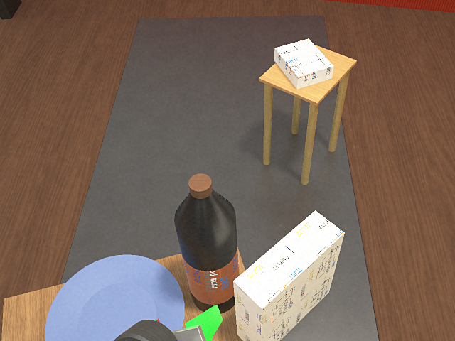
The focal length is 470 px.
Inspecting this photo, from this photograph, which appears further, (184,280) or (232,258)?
(184,280)

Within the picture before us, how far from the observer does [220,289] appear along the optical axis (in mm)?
747

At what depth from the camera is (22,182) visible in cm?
228.0

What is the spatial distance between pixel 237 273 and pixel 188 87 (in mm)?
605

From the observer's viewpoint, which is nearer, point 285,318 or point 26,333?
point 285,318

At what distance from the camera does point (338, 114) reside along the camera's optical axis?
965mm

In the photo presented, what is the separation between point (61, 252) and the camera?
2.012m

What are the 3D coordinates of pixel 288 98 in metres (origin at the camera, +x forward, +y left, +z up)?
(1.175, -0.155, 0.181)

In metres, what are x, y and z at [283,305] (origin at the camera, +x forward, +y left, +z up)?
(0.673, -0.080, -0.194)

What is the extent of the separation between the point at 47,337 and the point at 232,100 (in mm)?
683

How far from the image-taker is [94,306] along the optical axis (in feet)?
2.723

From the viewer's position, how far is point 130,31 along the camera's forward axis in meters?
3.102

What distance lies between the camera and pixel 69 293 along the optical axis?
83.7 cm

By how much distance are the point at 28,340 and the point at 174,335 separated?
0.489 meters

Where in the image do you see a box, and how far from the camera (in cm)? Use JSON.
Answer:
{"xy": [303, 63], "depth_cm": 83.0}

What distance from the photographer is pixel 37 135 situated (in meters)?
2.494

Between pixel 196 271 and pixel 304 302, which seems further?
pixel 304 302

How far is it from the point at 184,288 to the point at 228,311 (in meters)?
0.092
